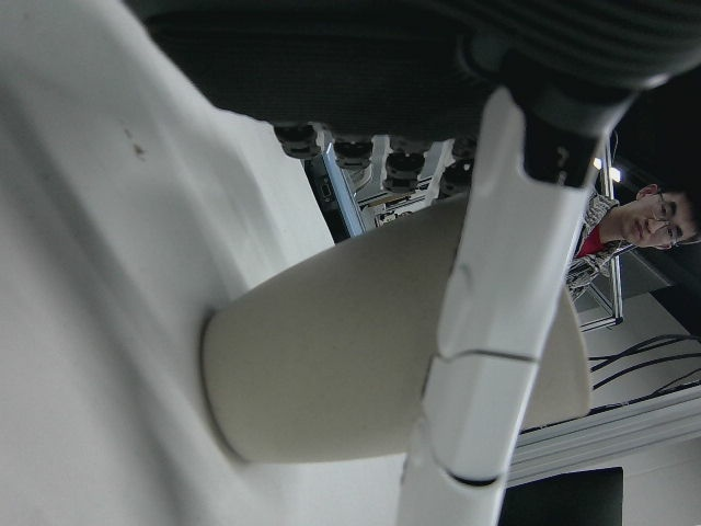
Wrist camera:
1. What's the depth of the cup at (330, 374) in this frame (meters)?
0.140 m.
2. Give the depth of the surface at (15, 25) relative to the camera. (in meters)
0.120 m.
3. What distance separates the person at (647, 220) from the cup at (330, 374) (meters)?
1.528 m.
